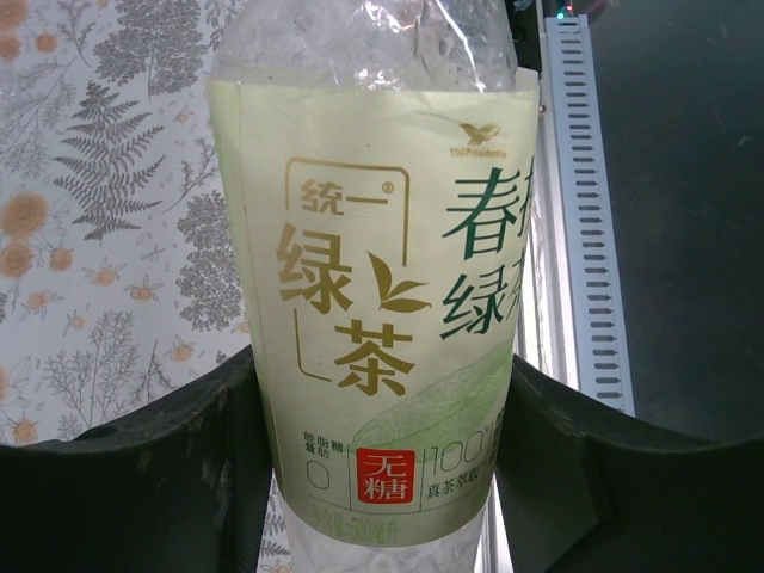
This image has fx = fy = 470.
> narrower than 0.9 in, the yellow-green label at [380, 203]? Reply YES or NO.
NO
